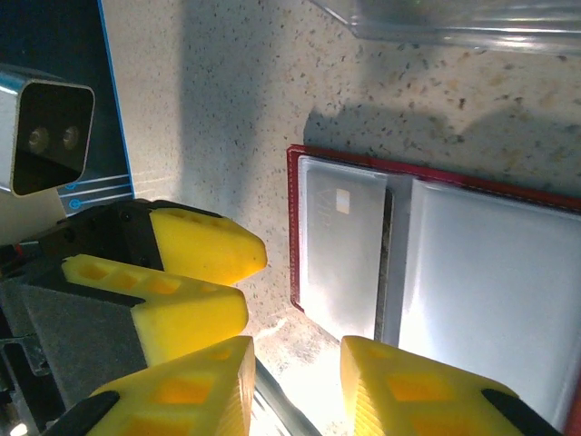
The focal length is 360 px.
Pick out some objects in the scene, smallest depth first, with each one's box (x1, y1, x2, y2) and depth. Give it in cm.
1. clear plastic container: [313, 0, 581, 54], 9.4 cm
2. dark blue board: [0, 0, 133, 213], 53.9 cm

